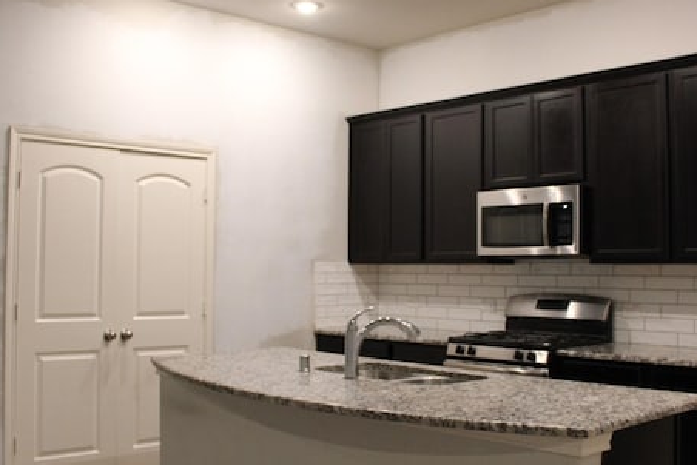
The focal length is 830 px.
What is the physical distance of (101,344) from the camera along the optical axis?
196 inches

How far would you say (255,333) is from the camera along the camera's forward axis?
572 centimetres

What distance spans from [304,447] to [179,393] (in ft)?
3.31

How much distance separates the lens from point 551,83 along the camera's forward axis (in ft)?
16.1

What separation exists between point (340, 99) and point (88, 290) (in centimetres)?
238

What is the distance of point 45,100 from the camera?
4829 mm

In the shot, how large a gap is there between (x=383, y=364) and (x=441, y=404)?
1162 mm

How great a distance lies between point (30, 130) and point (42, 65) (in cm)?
39

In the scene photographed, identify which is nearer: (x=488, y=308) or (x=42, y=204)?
(x=42, y=204)

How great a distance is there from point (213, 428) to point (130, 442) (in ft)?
5.69

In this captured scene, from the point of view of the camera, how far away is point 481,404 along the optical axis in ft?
8.21

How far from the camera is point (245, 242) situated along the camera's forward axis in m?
5.68

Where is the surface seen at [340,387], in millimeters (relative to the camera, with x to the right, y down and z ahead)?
(-29, 554, 2976)

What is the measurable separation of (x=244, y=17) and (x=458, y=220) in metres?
2.02

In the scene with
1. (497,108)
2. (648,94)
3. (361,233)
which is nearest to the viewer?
(648,94)

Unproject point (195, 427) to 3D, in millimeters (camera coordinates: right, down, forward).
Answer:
(-675, 860, 3707)

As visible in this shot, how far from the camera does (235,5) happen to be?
5452 mm

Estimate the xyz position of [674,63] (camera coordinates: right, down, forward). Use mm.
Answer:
(1729, -895, 4319)

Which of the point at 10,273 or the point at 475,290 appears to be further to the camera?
the point at 475,290

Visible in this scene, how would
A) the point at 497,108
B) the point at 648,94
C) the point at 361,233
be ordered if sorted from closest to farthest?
the point at 648,94 → the point at 497,108 → the point at 361,233

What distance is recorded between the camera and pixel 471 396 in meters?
2.65

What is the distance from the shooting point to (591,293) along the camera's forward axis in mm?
5012
